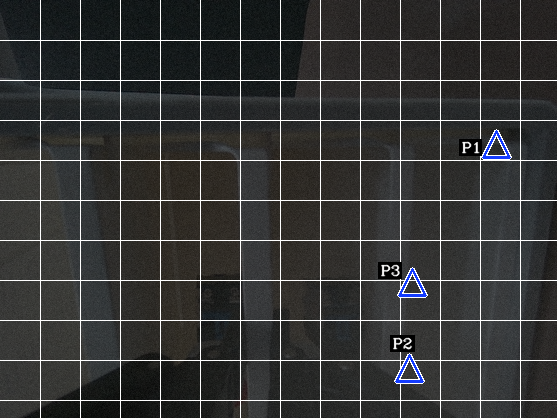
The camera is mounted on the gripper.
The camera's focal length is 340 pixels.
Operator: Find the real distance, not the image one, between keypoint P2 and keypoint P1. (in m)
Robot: 0.168
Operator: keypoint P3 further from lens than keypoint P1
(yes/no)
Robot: yes
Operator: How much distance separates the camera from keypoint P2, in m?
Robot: 0.247
